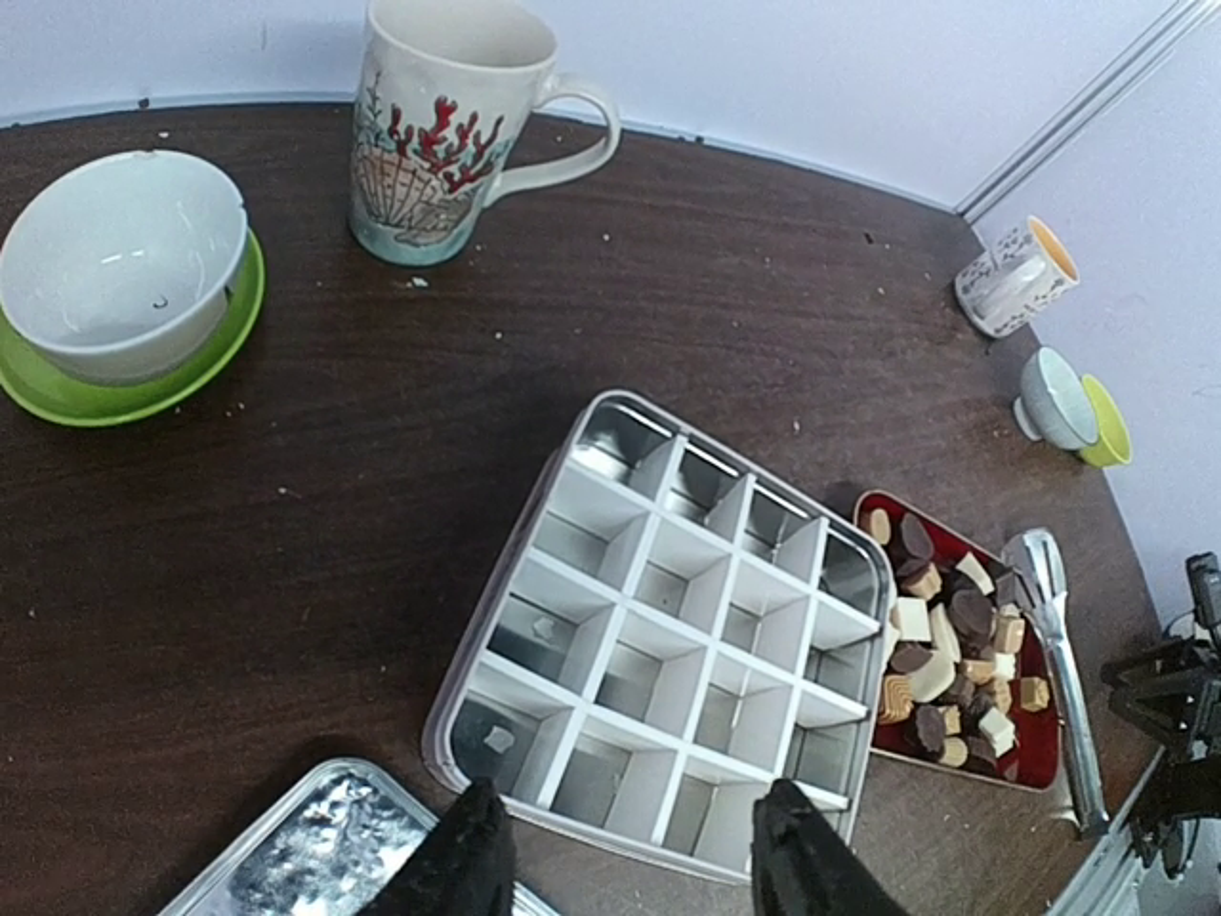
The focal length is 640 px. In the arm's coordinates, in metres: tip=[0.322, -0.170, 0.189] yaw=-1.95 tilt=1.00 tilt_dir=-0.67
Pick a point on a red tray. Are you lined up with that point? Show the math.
Red tray: pixel (1036, 754)
Where the gripper would land, going straight down: (453, 797)
Offset right in the picture ≈ 0.404 m
Offset up in the picture ≈ 0.008 m
Picture right, in the arm's axes = (cos(yaw), sin(yaw)) = (cos(-1.95), sin(-1.95)) = (-0.370, -0.929)
Picture up, in the arm's axes = (-sin(yaw), cos(yaw)) = (0.929, -0.370)
Move = offset right · picture right + offset up · picture up = 0.404 · (-0.370, -0.929) + 0.008 · (0.929, -0.370) = (-0.142, -0.378) m
Goal = tip + move = (0.322, -0.170) + (-0.142, -0.378) = (0.180, -0.548) m
Length of the move = √((-0.142)² + (-0.378)²) = 0.404 m
Lined up (within 0.02 m)? 0.404 ≥ 0.02, so no
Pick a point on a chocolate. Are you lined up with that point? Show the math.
Chocolate: pixel (909, 657)
Where the gripper would land, going straight down: (453, 797)
Offset right in the picture ≈ 0.255 m
Offset up in the picture ≈ 0.078 m
Picture right, in the arm's axes = (cos(yaw), sin(yaw)) = (cos(-1.95), sin(-1.95)) = (-0.370, -0.929)
Picture up, in the arm's axes = (-sin(yaw), cos(yaw)) = (0.929, -0.370)
Move = offset right · picture right + offset up · picture up = 0.255 · (-0.370, -0.929) + 0.078 · (0.929, -0.370) = (-0.022, -0.266) m
Goal = tip + move = (0.322, -0.170) + (-0.022, -0.266) = (0.300, -0.436) m
Length of the move = √((-0.022)² + (-0.266)²) = 0.267 m
Lined up (within 0.02 m)? 0.267 ≥ 0.02, so no
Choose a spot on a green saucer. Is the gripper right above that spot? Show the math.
Green saucer: pixel (121, 409)
Where the gripper would land, going straight down: (453, 797)
Offset right in the picture ≈ -0.177 m
Offset up in the picture ≈ 0.134 m
Picture right, in the arm's axes = (cos(yaw), sin(yaw)) = (cos(-1.95), sin(-1.95)) = (-0.370, -0.929)
Picture up, in the arm's axes = (-sin(yaw), cos(yaw)) = (0.929, -0.370)
Move = offset right · picture right + offset up · picture up = -0.177 · (-0.370, -0.929) + 0.134 · (0.929, -0.370) = (0.190, 0.115) m
Goal = tip + move = (0.322, -0.170) + (0.190, 0.115) = (0.512, -0.055) m
Length of the move = √(0.190² + 0.115²) = 0.222 m
Lined up (within 0.02 m)? 0.222 ≥ 0.02, so no
